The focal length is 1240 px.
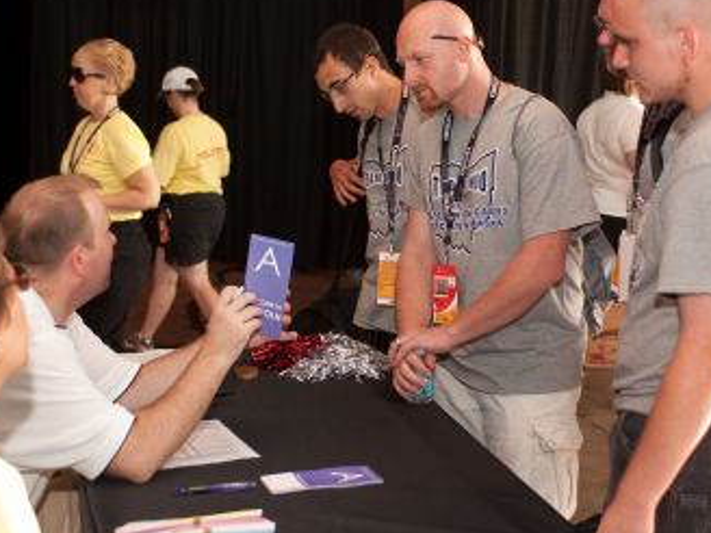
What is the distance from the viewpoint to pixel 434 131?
9.46ft

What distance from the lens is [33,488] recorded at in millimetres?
2197

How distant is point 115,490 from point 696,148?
3.61 feet

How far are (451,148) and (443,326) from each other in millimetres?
433

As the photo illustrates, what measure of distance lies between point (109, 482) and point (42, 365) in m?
0.23

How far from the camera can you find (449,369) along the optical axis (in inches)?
112

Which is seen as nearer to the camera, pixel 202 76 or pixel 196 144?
pixel 196 144

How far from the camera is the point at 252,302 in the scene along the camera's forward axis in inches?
91.5

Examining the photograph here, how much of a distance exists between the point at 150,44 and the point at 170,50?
157 mm

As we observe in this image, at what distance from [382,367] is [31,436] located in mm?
1086

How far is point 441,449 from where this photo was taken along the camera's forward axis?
2335 mm

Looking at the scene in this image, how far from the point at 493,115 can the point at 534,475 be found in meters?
0.80

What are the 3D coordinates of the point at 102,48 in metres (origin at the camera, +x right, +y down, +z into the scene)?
(-0.97, -0.84, 4.81)

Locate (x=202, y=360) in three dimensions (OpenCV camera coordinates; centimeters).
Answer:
(-27, 17, 220)

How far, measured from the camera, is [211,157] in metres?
5.83

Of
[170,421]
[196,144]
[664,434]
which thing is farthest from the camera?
[196,144]

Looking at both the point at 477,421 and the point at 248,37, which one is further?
the point at 248,37

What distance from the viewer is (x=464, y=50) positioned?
8.92ft

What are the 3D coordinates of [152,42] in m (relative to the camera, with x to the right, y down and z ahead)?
(-1.53, -1.70, 9.44)

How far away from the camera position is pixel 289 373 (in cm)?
294

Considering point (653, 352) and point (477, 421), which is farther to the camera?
point (477, 421)

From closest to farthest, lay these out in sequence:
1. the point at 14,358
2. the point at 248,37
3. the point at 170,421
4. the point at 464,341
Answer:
the point at 14,358 < the point at 170,421 < the point at 464,341 < the point at 248,37

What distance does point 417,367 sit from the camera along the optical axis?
2.63 metres
